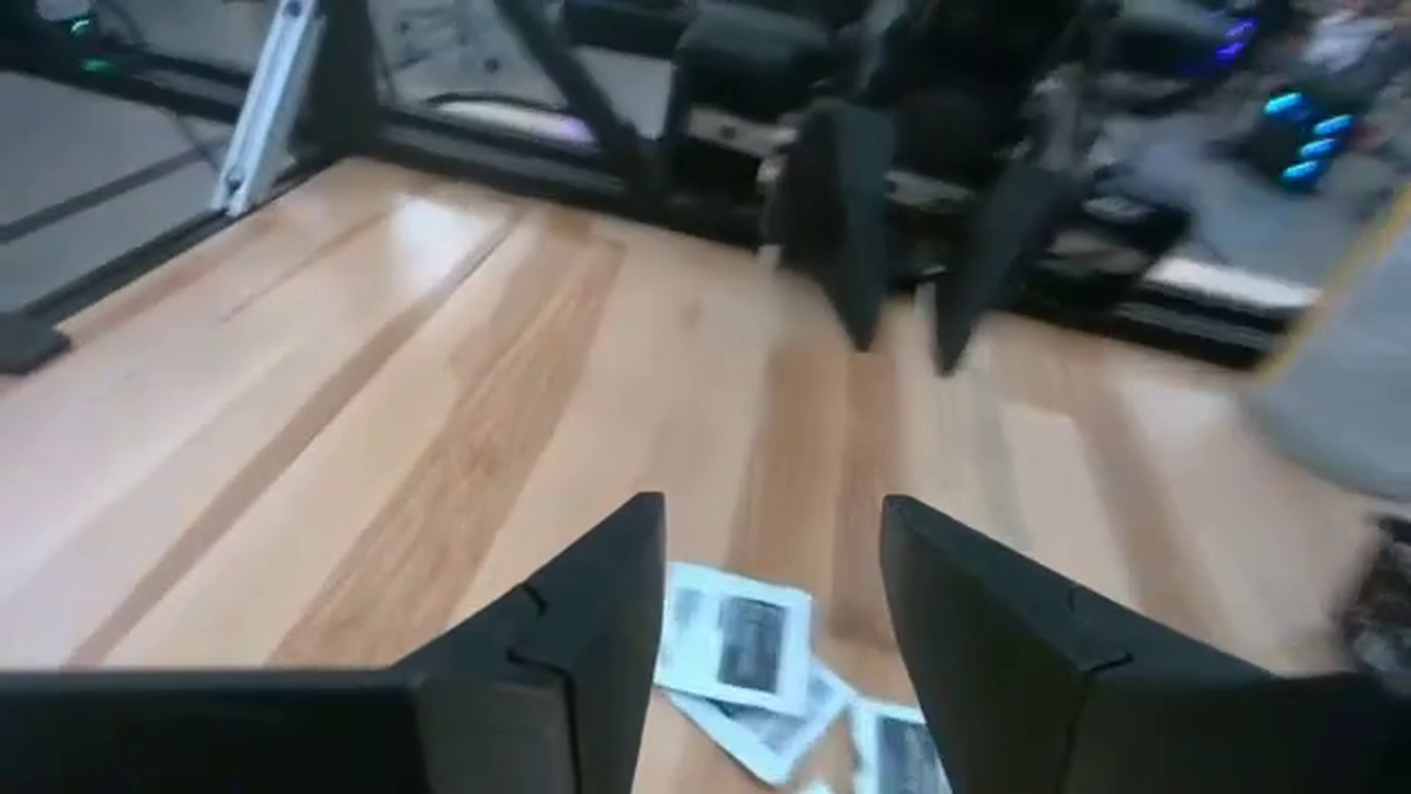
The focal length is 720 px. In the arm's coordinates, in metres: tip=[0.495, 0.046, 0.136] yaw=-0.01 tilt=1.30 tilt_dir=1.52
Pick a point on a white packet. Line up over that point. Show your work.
White packet: at (733, 658)
Spot straight below the gripper: below the picture
Gap right in the picture ≈ 0.021 m
Gap up in the picture ≈ 0.071 m
Picture right, in the arm's axes = (cos(yaw), sin(yaw)) = (cos(-0.01), sin(-0.01)) = (1.000, -0.010)
Picture up, in the arm's axes = (-sin(yaw), cos(yaw)) = (0.010, 1.000)
Move = gap right * picture right + gap up * picture up = 0.021 * (1.000, -0.010) + 0.071 * (0.010, 1.000) = (0.022, 0.071) m
New position = tip + move = (0.495, 0.046) + (0.022, 0.071) = (0.517, 0.117) m
Distance to move = sqrt(0.022^2 + 0.071^2) = 0.074 m
Lined up to begin with (within 0.02 m)? 0.074 >= 0.02, so no
